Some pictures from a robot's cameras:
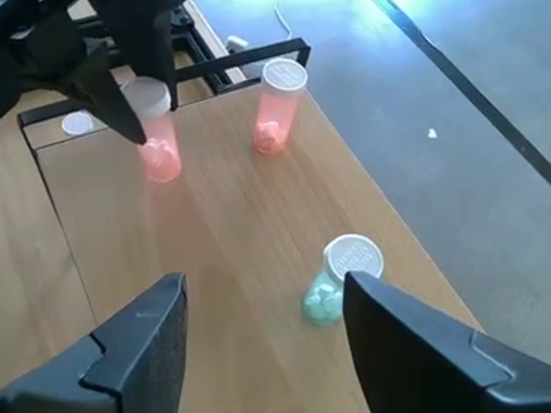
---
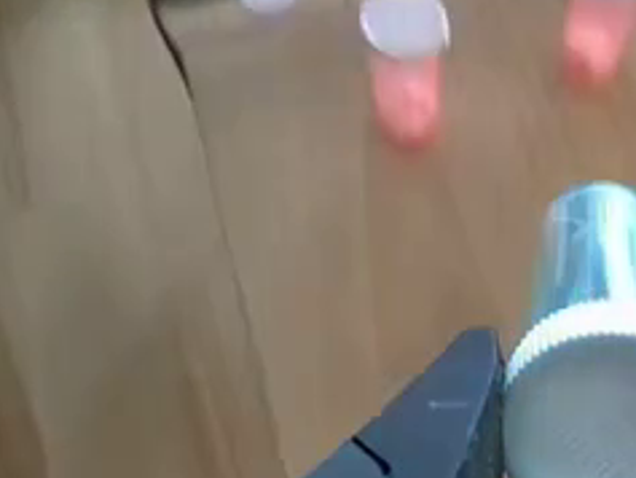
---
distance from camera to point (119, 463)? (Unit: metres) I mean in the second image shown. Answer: I'd say 0.440 m.
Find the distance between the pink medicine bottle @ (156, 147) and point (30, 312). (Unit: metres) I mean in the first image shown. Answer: My estimate is 0.214 m.
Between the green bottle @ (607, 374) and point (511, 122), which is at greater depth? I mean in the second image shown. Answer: Probably point (511, 122).
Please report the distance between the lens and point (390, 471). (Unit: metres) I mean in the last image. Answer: Estimated at 0.069 m.
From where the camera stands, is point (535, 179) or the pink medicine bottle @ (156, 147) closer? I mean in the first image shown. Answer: It's the pink medicine bottle @ (156, 147).
